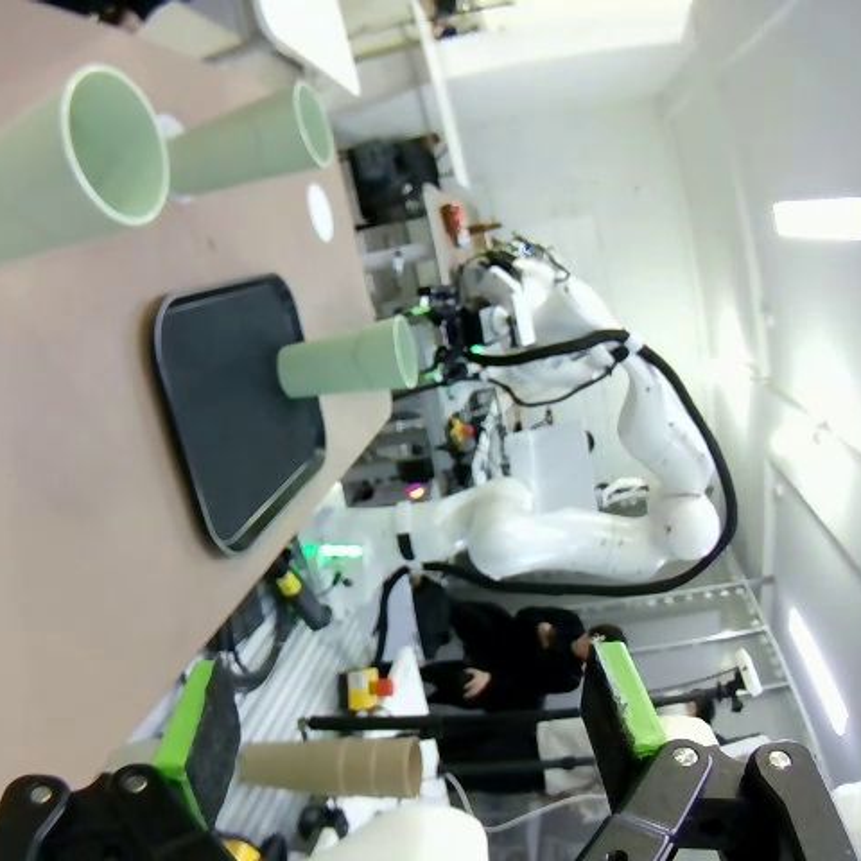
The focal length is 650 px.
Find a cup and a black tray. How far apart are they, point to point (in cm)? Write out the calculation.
Cup: at (69, 174), depth: about 25.5 cm
Black tray: at (248, 443), depth: about 71.4 cm
Difference across the image: about 12.1 cm
Depth difference = 71.4 - 25.5 = 45.9 cm
Total distance = sqrt(difference across the image^2 + depth difference^2) = sqrt(12.1^2 + 45.9^2) = 47.5 cm
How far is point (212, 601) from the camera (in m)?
0.599
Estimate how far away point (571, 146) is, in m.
4.761
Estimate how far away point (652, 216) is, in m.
4.773
